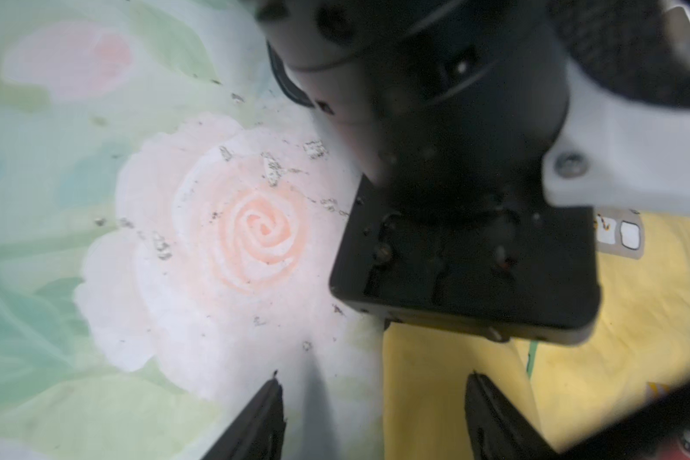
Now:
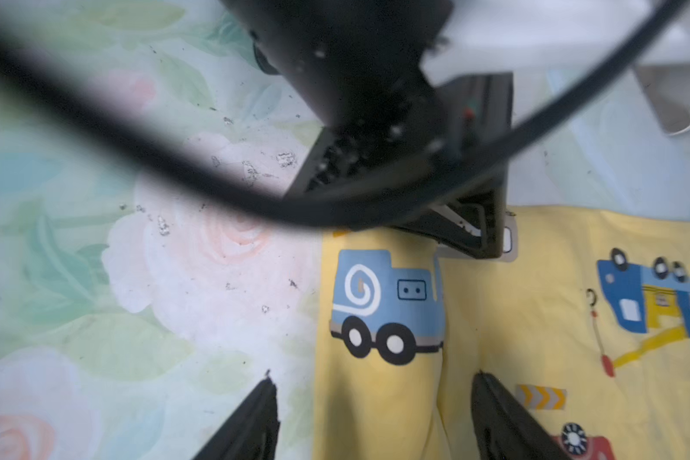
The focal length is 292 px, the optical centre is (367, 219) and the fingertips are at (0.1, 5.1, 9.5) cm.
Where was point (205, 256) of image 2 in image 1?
[223, 283]
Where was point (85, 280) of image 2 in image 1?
[52, 332]
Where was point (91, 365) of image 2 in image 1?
[74, 455]
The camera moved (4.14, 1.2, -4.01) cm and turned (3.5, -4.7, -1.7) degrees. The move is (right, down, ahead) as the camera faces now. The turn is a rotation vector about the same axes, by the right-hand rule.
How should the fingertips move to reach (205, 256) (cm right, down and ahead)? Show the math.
Match in image 1: (223, 283)
Lens distortion: small
With the camera's turn undone = (223, 283) rotated by (-3.5, 4.7, 1.7) degrees = (248, 295)
Shift in x = 248 - 205 = 43 px
Pixels from centre = 248 - 367 = -119 px
Depth = (focal length * move right - pixels from centre * move ahead) / shift = (292 * 4.14 - (-119) * (-4.01)) / 43 = (1208.88 - 477.19) / 43 = 731.69 / 43 = 17.0 cm
Right of the camera: about -9.5 cm
Down from the camera: about 2.0 cm
Offset = (right, down, depth) - fingertips = (-9.5, 2.0, 17.0) - (0.1, 5.1, 9.5) = (-9.6, -3.1, 7.5) cm
Between the fingers? no
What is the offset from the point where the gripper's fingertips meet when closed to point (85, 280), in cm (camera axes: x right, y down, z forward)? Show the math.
Match in image 1: (52, 332)
Lens distortion: small
With the camera's turn undone = (52, 332) rotated by (-3.5, 4.7, 1.7) degrees = (90, 334)
Shift in y = 334 - 280 = 54 px
Pixels from centre = 334 - 219 = 115 px
Depth = (focal length * move down - pixels from centre * move ahead) / shift = (292 * 1.2 - 115 * (-4.01)) / 54 = (350.4 - (-461.15)) / 54 = 811.55 / 54 = 15.0 cm
Right of the camera: about -14.6 cm
Down from the camera: about 2.9 cm
Offset = (right, down, depth) - fingertips = (-14.6, 2.9, 15.0) - (0.1, 5.1, 9.5) = (-14.7, -2.2, 5.5) cm
Between the fingers? no
